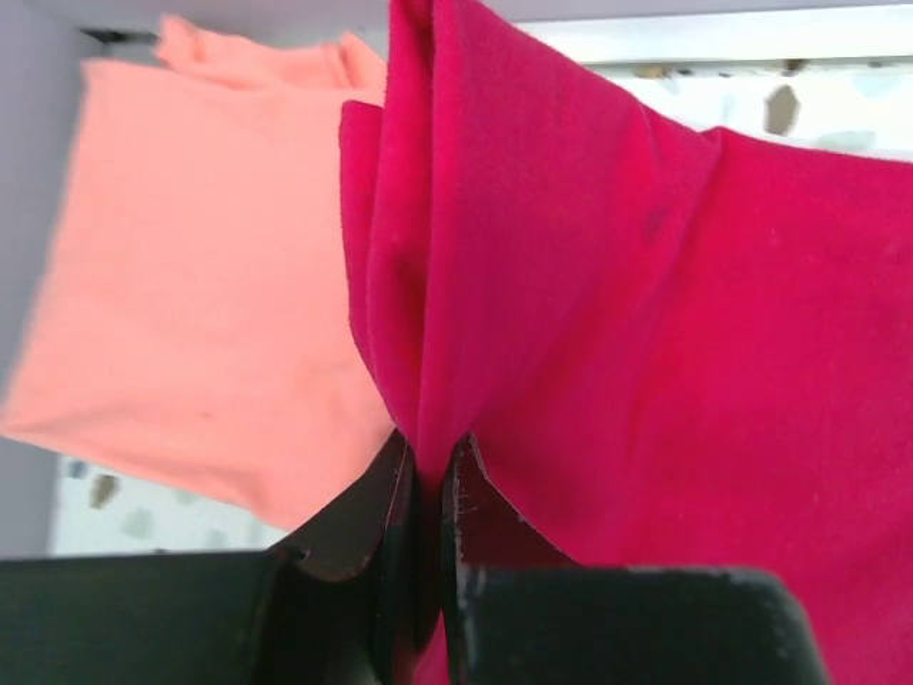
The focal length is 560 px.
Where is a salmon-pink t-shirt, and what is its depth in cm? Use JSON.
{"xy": [200, 286], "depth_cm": 28.5}
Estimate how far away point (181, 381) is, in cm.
28.5
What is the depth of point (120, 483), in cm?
33.5
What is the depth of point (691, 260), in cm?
21.0
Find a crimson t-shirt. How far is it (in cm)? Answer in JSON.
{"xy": [685, 328], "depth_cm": 20.9}
